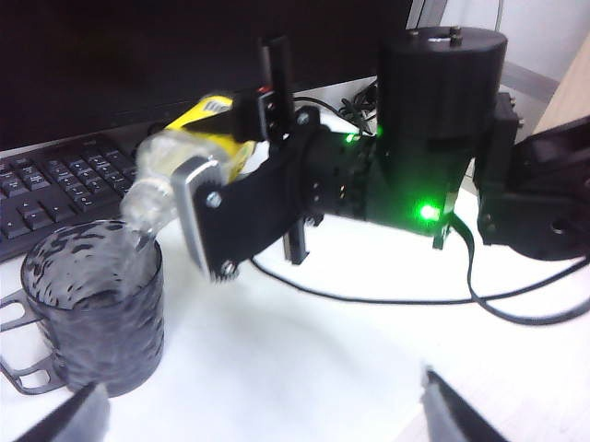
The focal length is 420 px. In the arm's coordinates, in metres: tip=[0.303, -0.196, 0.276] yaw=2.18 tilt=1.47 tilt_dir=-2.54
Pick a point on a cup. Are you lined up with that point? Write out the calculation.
Cup: pixel (93, 314)
Spot straight below the gripper: below the picture
Gap right in the picture ≈ -0.094 m
Gap up in the picture ≈ 0.102 m
Picture right, in the arm's axes = (cos(yaw), sin(yaw)) = (cos(2.18), sin(2.18)) = (-0.572, 0.820)
Picture up, in the arm's axes = (-sin(yaw), cos(yaw)) = (-0.820, -0.572)
Move = gap right * picture right + gap up * picture up = -0.094 * (-0.572, 0.820) + 0.102 * (-0.820, -0.572) = (-0.030, -0.135) m
New position = tip + move = (0.303, -0.196) + (-0.030, -0.135) = (0.273, -0.331) m
Distance to move = sqrt((-0.030)^2 + (-0.135)^2) = 0.138 m
Lined up (within 0.02 m)? 0.138 >= 0.02, so no
